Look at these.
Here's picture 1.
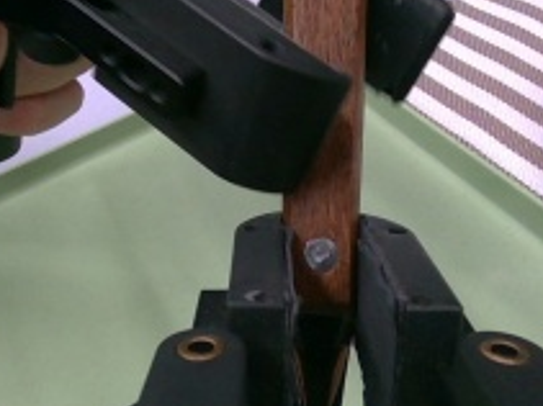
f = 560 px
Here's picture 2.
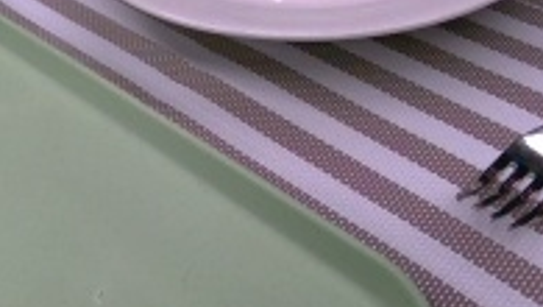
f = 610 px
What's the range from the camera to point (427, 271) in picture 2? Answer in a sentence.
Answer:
The depth is 18.8 centimetres.
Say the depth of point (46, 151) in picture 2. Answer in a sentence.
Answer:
I'd estimate 21.6 centimetres.
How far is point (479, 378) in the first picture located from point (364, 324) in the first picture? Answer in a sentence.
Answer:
It's about 2.5 centimetres.
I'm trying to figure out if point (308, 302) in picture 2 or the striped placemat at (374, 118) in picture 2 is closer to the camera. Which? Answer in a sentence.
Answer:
Point (308, 302) in picture 2 is the nearer one.
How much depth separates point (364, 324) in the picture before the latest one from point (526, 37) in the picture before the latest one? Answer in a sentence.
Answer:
That's about 23.5 centimetres.
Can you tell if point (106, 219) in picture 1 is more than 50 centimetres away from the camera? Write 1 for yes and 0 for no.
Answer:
0
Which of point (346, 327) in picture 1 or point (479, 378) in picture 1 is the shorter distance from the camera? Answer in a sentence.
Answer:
Point (479, 378) in picture 1 is closest.
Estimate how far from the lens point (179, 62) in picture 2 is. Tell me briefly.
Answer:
25.0 centimetres or so.
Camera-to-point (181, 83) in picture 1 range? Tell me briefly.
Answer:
7.7 centimetres.
